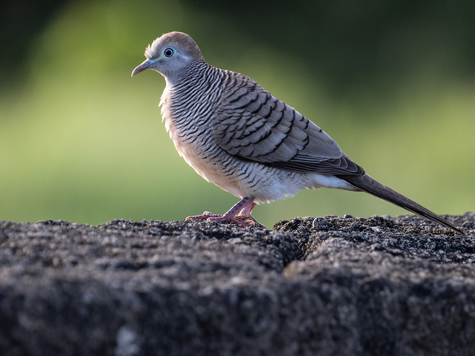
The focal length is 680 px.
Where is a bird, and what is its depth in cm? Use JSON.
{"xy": [250, 135], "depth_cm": 37.9}
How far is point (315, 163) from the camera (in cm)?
38.1
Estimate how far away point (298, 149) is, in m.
0.381
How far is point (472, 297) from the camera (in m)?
0.253
